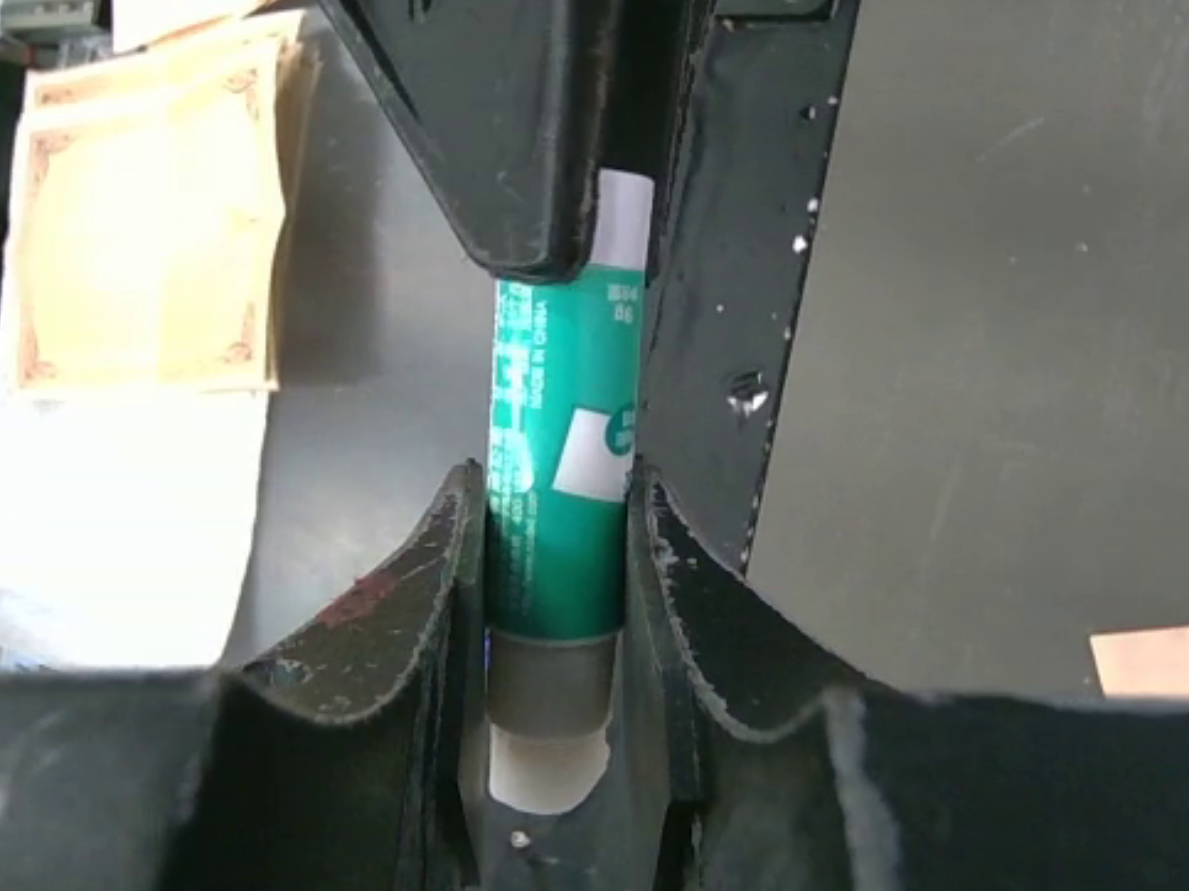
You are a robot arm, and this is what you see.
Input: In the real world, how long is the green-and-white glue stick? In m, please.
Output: 0.069m
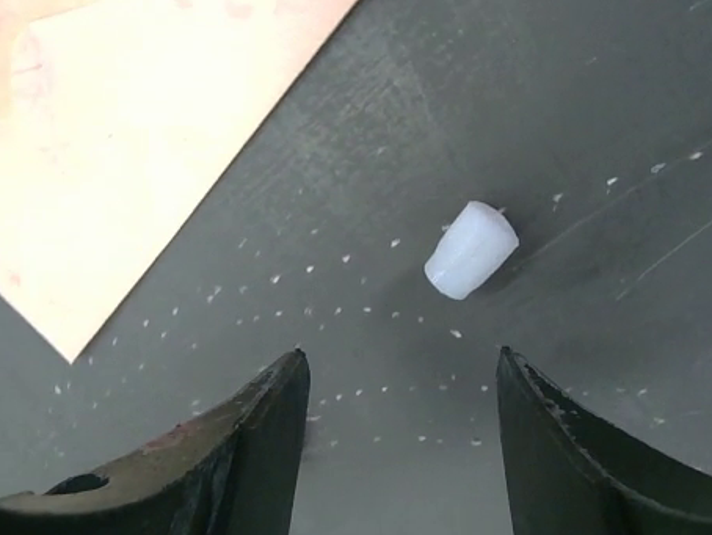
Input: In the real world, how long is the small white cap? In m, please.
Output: 0.024m
